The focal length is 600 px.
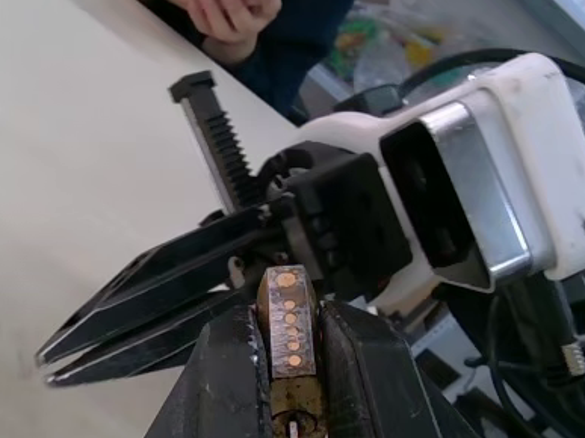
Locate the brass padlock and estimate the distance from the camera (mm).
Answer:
[289,364], 88 mm

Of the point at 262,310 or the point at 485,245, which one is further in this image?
the point at 485,245

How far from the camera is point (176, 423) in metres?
0.07

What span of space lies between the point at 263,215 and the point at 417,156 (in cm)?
4.6

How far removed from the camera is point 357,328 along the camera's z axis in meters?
0.08

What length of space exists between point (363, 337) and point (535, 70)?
0.258ft

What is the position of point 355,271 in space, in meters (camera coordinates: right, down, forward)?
(0.017, 0.014, 0.164)

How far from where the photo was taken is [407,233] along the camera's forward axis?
0.16m

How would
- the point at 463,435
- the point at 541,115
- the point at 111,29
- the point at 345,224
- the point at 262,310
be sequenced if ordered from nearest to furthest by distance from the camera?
the point at 463,435 < the point at 262,310 < the point at 541,115 < the point at 345,224 < the point at 111,29

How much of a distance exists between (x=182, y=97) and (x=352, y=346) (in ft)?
0.47

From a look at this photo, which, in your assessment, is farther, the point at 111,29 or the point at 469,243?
the point at 111,29

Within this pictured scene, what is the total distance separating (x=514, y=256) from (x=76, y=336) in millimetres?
117

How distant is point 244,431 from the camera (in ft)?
0.21

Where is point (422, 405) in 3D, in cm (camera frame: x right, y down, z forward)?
(1.5, 2.1, 6.8)

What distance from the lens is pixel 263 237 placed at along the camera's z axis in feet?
0.53

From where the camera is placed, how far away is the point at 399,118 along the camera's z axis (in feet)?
0.52

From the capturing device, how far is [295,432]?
0.09 meters

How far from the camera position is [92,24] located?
488 millimetres
